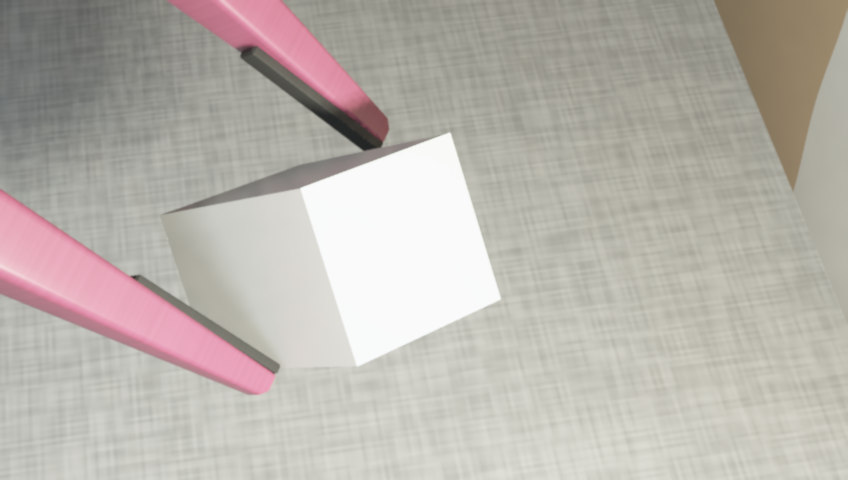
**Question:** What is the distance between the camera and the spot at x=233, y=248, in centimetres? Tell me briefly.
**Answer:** About 33.3 centimetres.

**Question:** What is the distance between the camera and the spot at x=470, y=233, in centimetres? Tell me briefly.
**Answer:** About 33.2 centimetres.

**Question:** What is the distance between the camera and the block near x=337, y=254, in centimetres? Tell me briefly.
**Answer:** About 31.1 centimetres.

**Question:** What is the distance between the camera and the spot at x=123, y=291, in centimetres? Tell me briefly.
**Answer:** About 30.7 centimetres.

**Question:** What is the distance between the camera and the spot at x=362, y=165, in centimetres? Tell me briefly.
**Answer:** About 31.6 centimetres.

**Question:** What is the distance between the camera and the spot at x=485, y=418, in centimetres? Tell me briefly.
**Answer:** About 58.0 centimetres.

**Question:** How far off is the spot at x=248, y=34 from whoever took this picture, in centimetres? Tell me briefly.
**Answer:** I'd estimate 33.1 centimetres.

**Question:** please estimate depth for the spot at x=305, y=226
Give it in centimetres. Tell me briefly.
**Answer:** It's about 31.0 centimetres away.

